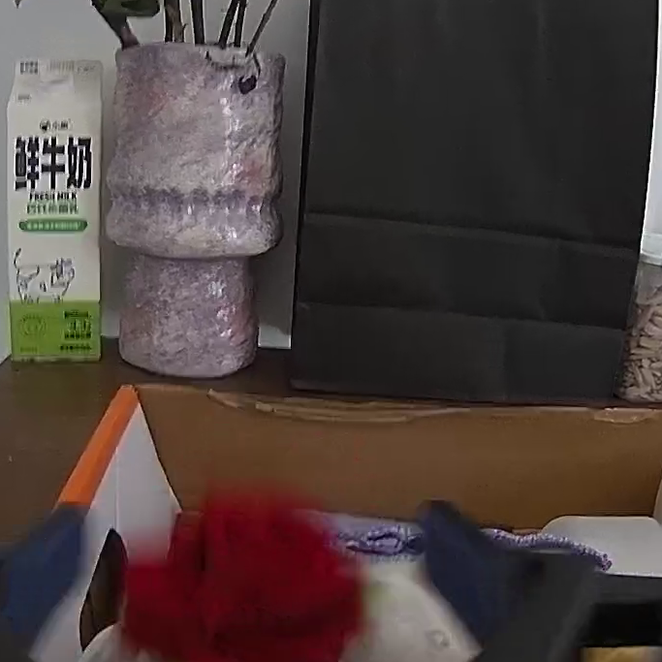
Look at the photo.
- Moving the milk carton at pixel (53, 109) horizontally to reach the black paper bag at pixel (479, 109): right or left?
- right
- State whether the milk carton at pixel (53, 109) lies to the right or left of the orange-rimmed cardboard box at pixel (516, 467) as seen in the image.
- left
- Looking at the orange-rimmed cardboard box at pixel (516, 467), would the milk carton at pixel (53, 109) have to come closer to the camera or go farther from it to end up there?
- closer
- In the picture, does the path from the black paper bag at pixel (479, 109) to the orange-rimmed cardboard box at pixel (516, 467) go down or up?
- down
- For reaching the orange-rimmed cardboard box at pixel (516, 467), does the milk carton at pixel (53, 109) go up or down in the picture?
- down
